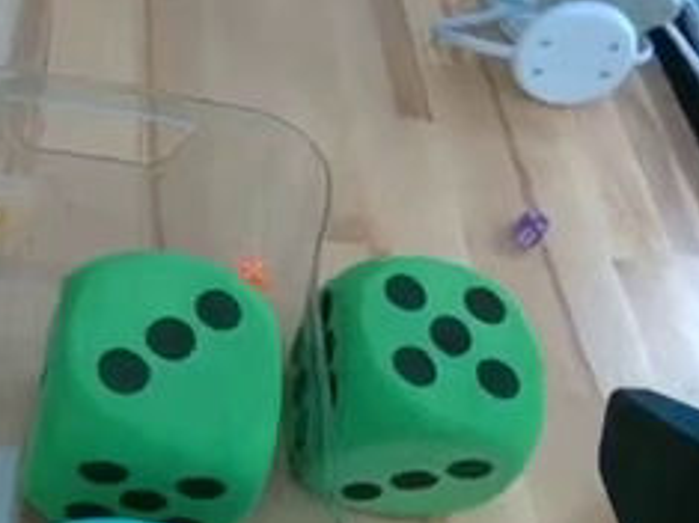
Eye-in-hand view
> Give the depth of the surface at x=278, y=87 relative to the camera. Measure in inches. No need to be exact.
21 inches.
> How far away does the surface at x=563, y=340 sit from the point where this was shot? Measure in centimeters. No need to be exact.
Maybe 50 centimeters.
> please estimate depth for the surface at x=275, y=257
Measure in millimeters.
About 467 millimeters from the camera.
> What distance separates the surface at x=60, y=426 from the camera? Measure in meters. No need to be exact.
0.30 meters, roughly.
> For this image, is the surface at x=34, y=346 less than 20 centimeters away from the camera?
No
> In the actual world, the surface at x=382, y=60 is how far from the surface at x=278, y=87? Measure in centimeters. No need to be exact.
Close to 8 centimeters.
